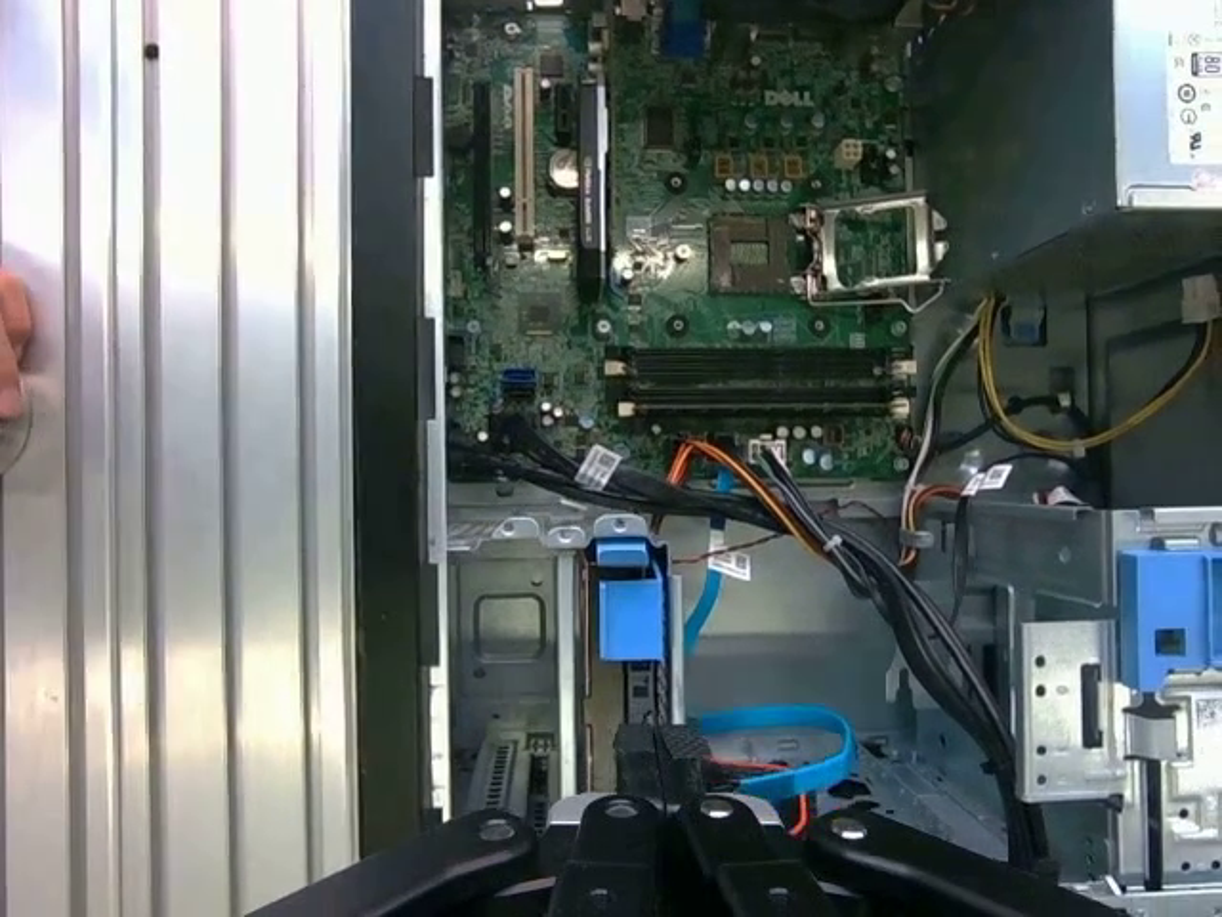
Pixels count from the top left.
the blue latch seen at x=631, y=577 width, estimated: 2.2cm
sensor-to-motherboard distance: 39.4cm
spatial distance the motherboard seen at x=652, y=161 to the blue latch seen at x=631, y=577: 24.3cm
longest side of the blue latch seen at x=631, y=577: 4.0cm
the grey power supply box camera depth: 28.7cm
